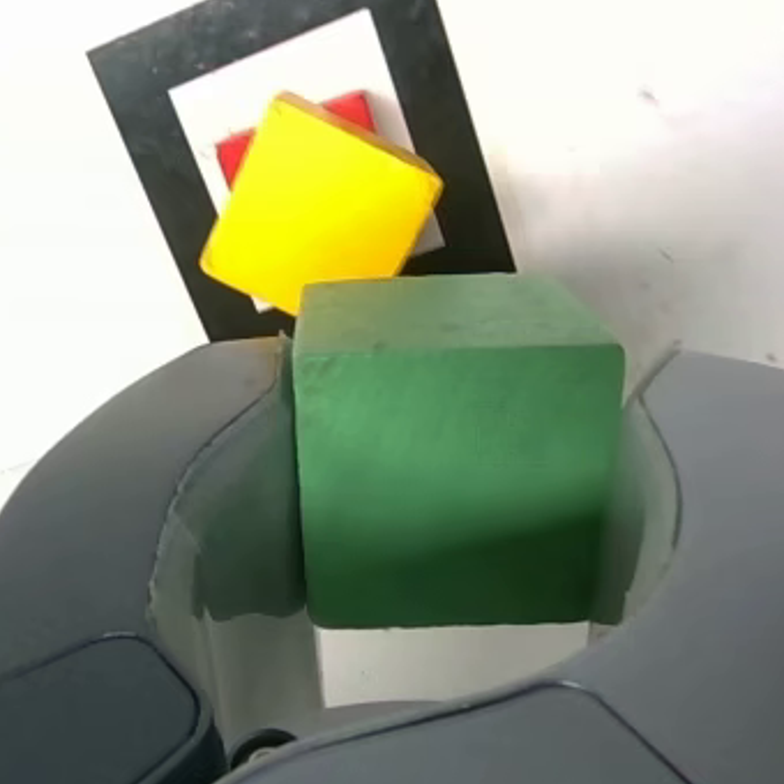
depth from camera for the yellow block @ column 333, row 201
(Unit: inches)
7.7 inches, roughly.

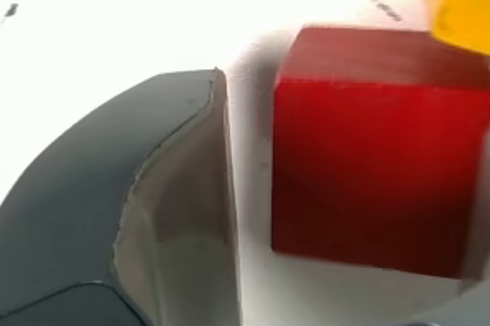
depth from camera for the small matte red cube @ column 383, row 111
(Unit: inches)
4.5 inches, roughly.

